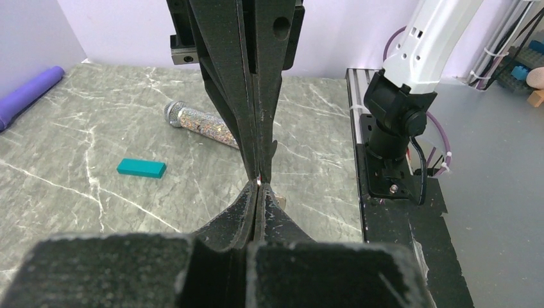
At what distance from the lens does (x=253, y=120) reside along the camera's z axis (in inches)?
5.41

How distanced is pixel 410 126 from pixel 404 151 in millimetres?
81

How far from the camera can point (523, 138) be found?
52.0cm

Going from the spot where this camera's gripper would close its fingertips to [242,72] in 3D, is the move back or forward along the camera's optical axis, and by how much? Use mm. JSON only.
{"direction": "back", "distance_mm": 21}

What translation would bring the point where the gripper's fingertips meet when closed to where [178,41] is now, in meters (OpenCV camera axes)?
(-0.051, -0.087, 0.019)

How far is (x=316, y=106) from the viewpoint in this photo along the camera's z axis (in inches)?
23.40

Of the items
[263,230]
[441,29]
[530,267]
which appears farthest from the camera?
[530,267]

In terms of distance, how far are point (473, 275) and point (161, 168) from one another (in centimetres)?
46.8

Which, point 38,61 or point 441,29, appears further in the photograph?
point 38,61

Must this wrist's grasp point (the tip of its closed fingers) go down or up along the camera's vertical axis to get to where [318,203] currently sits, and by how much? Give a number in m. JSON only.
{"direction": "down", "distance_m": 0.056}

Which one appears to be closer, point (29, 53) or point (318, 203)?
point (318, 203)

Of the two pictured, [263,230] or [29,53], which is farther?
[29,53]

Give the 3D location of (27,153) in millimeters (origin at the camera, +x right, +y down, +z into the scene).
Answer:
(-445, -4, 499)

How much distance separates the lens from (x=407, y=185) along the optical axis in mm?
431

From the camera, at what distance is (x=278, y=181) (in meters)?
0.453

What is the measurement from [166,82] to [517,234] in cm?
71.6

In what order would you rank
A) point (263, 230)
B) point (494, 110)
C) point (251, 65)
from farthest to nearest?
point (494, 110)
point (251, 65)
point (263, 230)

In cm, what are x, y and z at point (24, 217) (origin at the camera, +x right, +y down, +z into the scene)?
(-36.8, 9.2, 40.8)

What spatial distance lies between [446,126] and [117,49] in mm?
813

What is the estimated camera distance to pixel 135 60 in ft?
2.452

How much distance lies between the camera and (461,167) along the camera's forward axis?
46.9cm

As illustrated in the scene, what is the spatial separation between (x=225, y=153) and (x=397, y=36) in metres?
0.464

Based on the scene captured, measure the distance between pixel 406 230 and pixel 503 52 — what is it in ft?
1.594

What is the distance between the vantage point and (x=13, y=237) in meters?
0.386

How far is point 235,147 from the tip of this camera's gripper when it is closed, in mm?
348

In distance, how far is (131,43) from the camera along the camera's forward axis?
0.714 meters

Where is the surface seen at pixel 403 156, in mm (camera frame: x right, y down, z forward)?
(219, 1, 457)
